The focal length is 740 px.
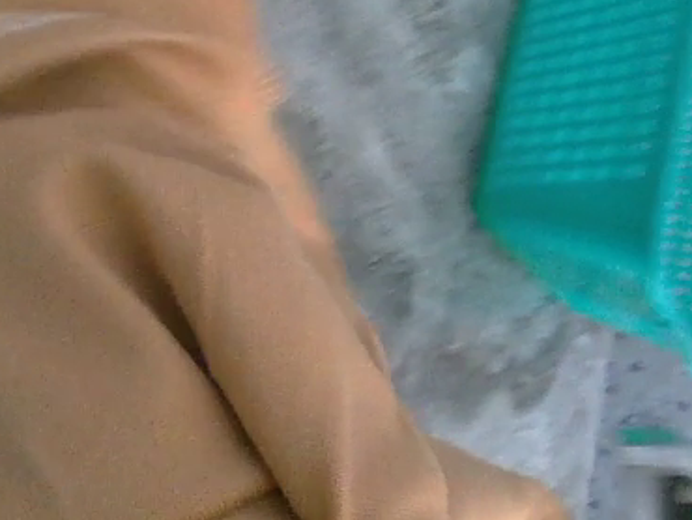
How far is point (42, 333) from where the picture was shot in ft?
0.255

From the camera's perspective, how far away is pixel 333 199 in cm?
29.3

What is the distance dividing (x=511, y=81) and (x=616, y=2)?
0.062m

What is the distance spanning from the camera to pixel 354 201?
305 mm

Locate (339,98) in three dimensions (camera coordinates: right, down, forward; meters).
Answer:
(-0.003, -0.063, 0.290)

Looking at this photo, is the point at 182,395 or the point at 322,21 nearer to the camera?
the point at 182,395

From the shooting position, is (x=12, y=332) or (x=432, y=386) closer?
(x=12, y=332)

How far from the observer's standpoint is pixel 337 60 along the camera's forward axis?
0.286 m

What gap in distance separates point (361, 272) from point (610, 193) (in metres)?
0.118

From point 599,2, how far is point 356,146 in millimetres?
161

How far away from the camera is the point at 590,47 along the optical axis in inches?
14.41

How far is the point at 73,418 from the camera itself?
7.5cm

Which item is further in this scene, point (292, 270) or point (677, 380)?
point (677, 380)

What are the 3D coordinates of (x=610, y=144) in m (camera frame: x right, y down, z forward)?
(0.120, -0.052, 0.341)

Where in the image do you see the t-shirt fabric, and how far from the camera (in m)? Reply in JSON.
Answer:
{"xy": [55, 318], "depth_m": 0.078}

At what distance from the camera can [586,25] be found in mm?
373

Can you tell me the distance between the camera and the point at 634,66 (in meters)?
0.343

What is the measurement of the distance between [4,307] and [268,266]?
2.9 cm
